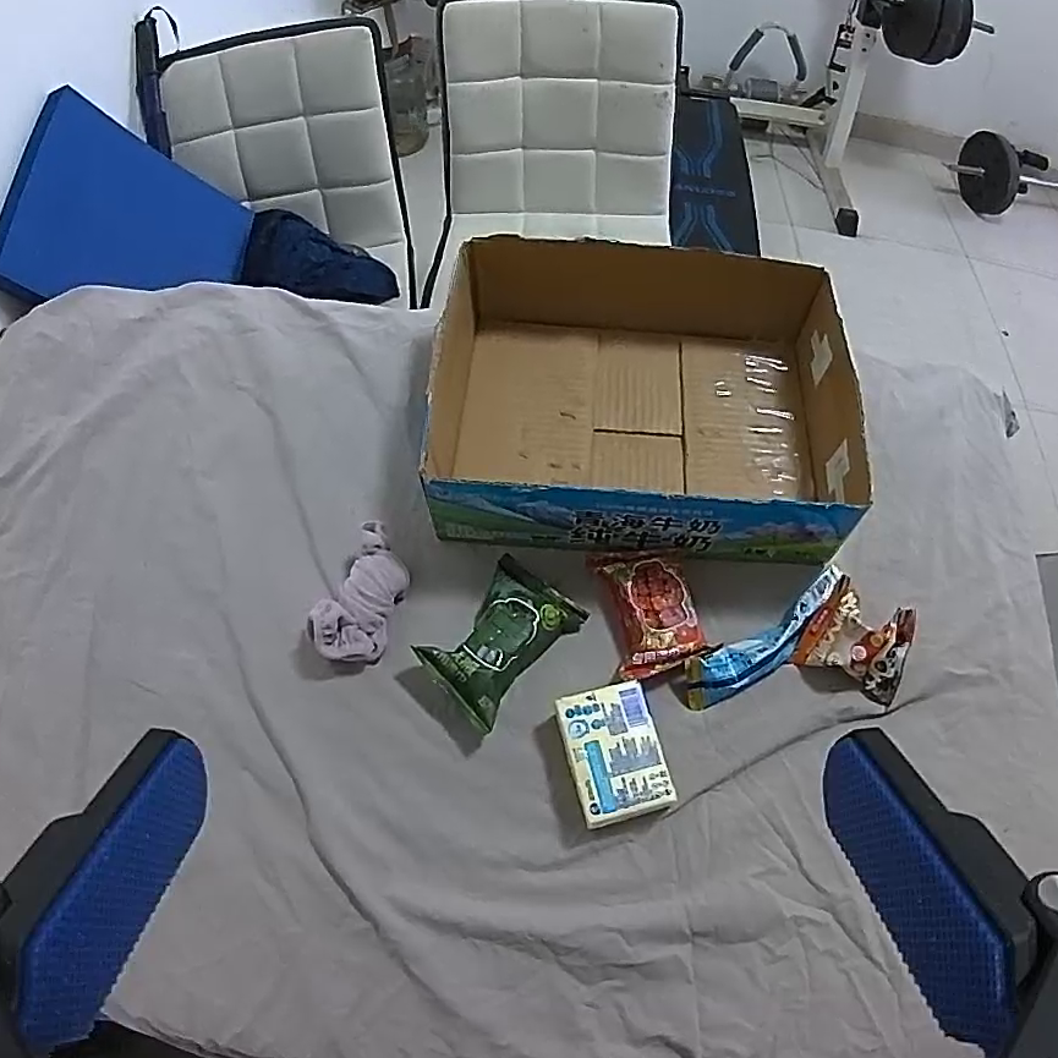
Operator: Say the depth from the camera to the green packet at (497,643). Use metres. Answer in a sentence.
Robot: The green packet at (497,643) is at a depth of 0.539 m.
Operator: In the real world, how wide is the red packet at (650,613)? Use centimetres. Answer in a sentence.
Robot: The width across the red packet at (650,613) works out to 6.2 cm.
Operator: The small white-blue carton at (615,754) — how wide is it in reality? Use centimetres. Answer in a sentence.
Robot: A gripper closing on the small white-blue carton at (615,754) needs an opening of about 6.4 cm.
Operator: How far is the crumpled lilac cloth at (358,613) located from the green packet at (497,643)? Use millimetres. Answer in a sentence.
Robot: The vector from the crumpled lilac cloth at (358,613) to the green packet at (497,643) has a length of 107 mm.
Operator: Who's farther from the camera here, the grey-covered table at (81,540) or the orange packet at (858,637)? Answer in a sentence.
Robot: Between the orange packet at (858,637) and the grey-covered table at (81,540), the one that lies farther from the camera is the grey-covered table.
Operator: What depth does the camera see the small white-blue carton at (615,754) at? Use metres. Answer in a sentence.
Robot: From the viewpoint of this photo, the small white-blue carton at (615,754) is 0.490 m away.
